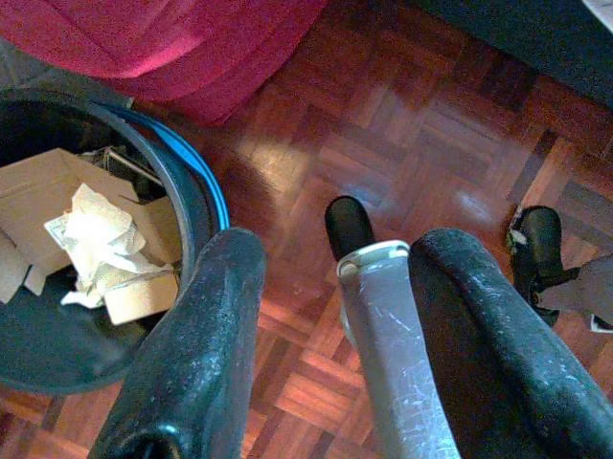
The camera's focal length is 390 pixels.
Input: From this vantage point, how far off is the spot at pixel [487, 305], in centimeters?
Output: It's 6.6 cm away.
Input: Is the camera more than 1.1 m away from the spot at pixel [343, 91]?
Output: No
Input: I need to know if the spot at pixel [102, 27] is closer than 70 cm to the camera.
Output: Yes
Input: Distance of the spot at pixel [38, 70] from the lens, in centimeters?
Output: 41.9 cm from the camera.
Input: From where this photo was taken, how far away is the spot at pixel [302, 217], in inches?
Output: Maybe 25.3 in.
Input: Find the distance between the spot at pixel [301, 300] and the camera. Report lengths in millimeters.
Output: Estimated at 660 mm.
